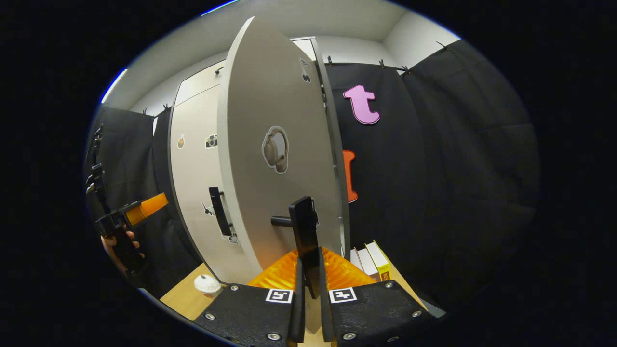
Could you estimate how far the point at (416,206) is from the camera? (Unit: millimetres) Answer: 756 mm
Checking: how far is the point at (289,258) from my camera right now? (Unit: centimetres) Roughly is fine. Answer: 12 cm
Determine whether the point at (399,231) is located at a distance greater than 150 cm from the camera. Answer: nope
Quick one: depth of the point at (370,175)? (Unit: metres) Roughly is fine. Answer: 0.78 m
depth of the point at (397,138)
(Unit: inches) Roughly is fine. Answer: 29 in
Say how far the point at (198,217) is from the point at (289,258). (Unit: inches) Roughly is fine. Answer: 17 in
